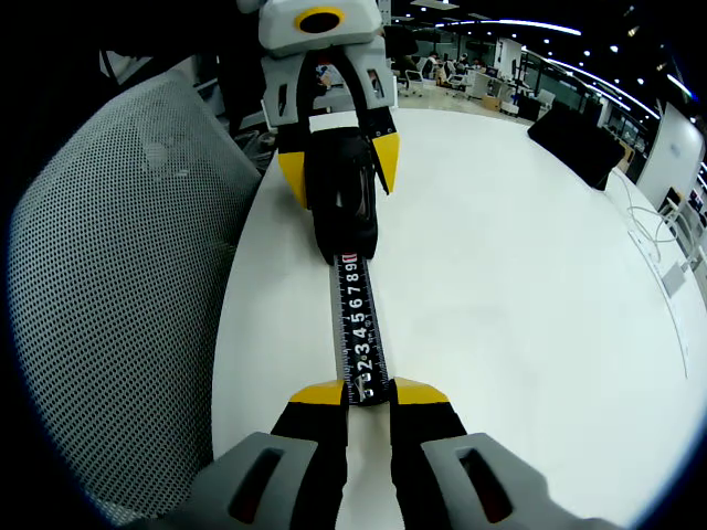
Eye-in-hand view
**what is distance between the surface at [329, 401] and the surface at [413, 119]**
484 mm

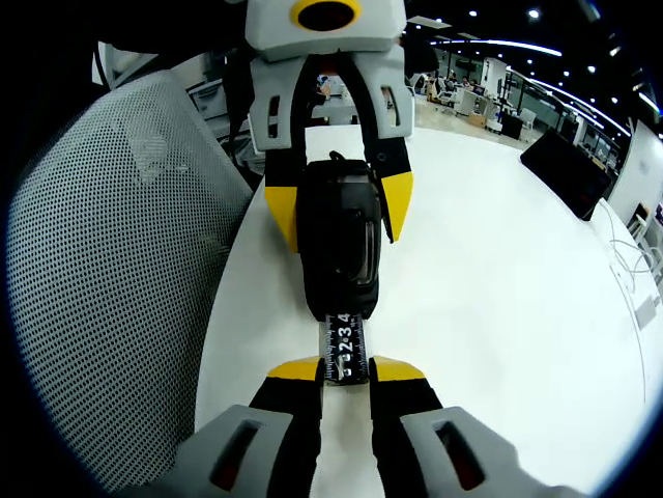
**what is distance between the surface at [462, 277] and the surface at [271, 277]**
158 mm

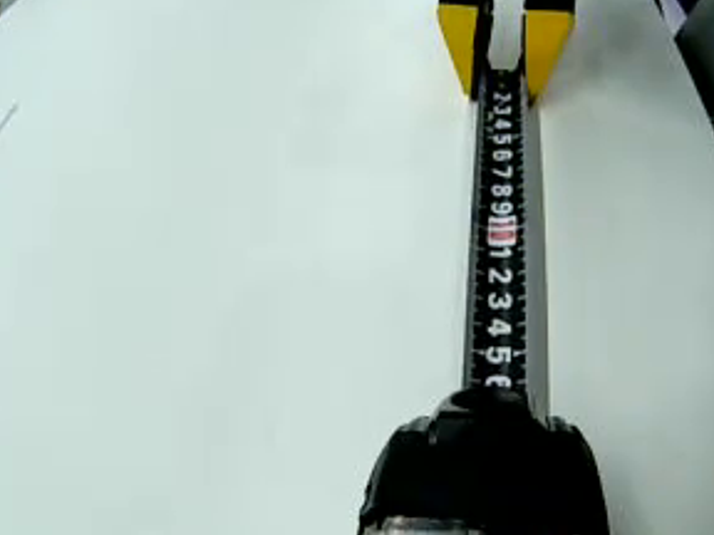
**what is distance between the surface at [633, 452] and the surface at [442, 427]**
90 mm

